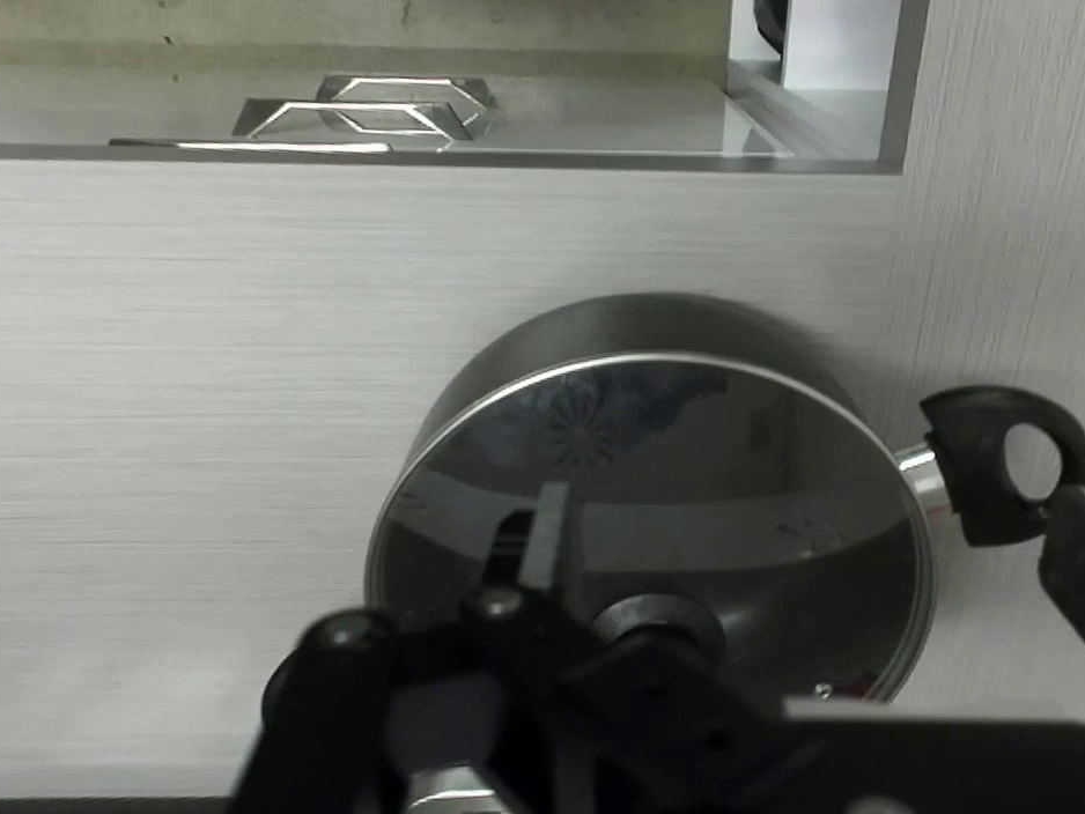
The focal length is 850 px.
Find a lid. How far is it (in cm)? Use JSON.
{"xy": [744, 541], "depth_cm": 36.5}
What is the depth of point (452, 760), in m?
0.115
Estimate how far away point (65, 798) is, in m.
0.565
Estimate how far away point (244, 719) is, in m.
0.537
